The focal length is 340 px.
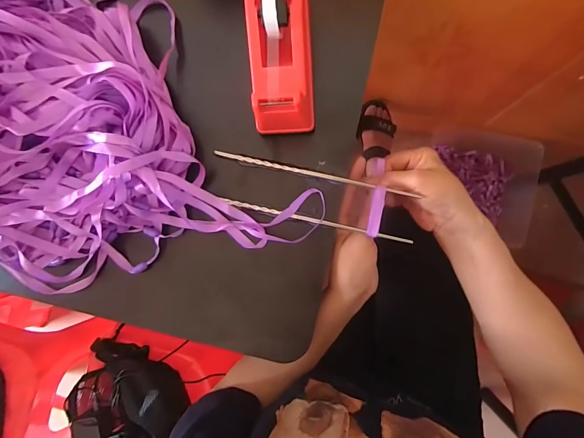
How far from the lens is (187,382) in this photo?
659 millimetres

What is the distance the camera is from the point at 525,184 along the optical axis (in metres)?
0.936

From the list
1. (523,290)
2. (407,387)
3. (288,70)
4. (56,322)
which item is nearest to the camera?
(288,70)

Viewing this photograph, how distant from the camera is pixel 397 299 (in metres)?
0.665

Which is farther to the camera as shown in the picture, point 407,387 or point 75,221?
point 407,387

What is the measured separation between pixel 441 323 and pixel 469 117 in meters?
0.545

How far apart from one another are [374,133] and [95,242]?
71.8cm

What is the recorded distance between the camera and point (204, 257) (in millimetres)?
369

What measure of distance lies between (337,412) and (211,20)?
1.507 ft

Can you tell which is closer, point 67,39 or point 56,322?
point 67,39

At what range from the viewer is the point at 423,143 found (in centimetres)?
108.7

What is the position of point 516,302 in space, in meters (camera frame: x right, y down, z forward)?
(0.234, 0.087, 0.340)

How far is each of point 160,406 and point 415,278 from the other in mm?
539

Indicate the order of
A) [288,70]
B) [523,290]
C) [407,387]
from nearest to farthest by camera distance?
[288,70]
[523,290]
[407,387]

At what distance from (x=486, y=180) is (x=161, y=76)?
1.007 m

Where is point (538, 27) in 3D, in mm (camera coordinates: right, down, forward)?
(403, -312, 531)

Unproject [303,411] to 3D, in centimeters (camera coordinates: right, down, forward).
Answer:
(1.2, 18.5, 32.3)

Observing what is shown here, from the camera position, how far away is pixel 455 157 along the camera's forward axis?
3.466 feet

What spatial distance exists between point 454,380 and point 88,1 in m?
0.788

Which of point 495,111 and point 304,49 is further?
point 495,111

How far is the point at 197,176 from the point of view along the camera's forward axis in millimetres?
364

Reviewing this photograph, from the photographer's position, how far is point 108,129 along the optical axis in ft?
1.132

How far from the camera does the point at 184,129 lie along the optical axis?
356 millimetres
